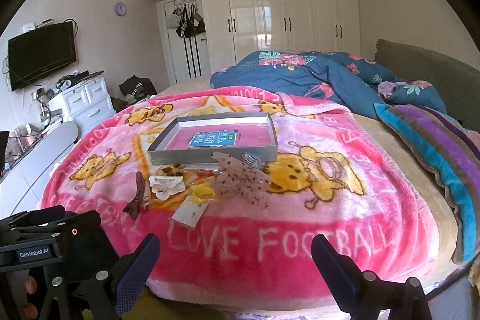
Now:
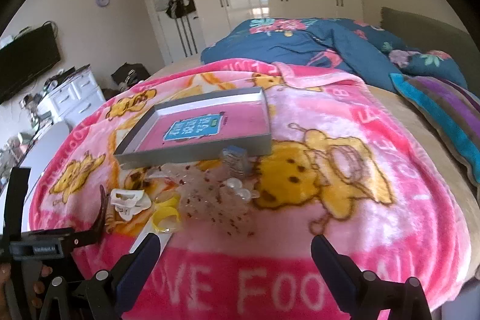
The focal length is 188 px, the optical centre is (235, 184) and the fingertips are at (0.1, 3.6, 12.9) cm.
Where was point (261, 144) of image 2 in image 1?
[269, 152]
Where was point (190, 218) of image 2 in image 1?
[222, 195]
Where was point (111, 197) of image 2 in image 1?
[150, 181]
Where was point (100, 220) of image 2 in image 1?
[138, 199]
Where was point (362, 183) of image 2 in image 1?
[340, 179]
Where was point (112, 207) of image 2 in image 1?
[149, 189]
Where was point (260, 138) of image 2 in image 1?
[269, 148]
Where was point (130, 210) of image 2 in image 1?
[168, 191]
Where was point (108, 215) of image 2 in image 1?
[145, 195]
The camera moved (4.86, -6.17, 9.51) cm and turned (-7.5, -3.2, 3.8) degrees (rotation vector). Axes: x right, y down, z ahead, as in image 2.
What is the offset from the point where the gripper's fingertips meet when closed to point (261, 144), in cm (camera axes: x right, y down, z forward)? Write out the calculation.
In image 1: (269, 152)
Lens distortion: small
With the camera's turn undone = (269, 152) rotated by (7.5, 3.2, -3.8) degrees = (278, 123)
Disparity in y = 123 - 144 = -21 px
Pixels from centre = 123 - 184 = -61 px
Depth = (focal length * move down - pixels from centre * move ahead) / disparity = (188 * (-6.17) - (-61) * 9.51) / (-21) = (-1159.96 - (-580.11)) / (-21) = -579.85 / (-21) = 27.6 cm
Right of the camera ≈ 3.8 cm
Down from the camera ≈ -6.1 cm
From the fingertips = (right, down, depth) - fingertips = (3.8, -6.1, 27.6) - (0.1, 3.6, 12.9) = (3.7, -9.7, 14.7) cm
Is that point where the fingertips would close? no
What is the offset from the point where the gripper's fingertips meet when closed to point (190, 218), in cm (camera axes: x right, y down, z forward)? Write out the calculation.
In image 1: (222, 195)
Lens distortion: small
With the camera's turn undone = (222, 195) rotated by (7.5, 3.2, -3.8) degrees = (232, 171)
Disparity in y = 171 - 218 = -47 px
Pixels from centre = 171 - 184 = -13 px
Depth = (focal length * move down - pixels from centre * move ahead) / disparity = (188 * (-6.17) - (-13) * 9.51) / (-47) = (-1159.96 - (-123.63)) / (-47) = -1036.33 / (-47) = 22.0 cm
Right of the camera ≈ -5.5 cm
Down from the camera ≈ 4.2 cm
From the fingertips = (right, down, depth) - fingertips = (-5.5, 4.2, 22.0) - (0.1, 3.6, 12.9) = (-5.6, 0.6, 9.1) cm
Is that point where the fingertips would close? no
